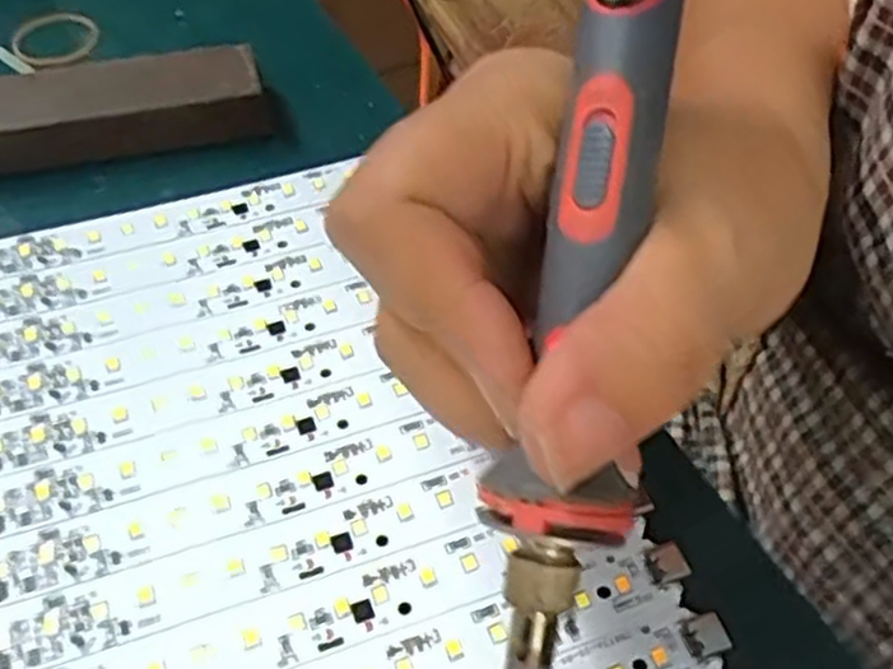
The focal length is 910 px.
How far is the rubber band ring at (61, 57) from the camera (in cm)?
35.4
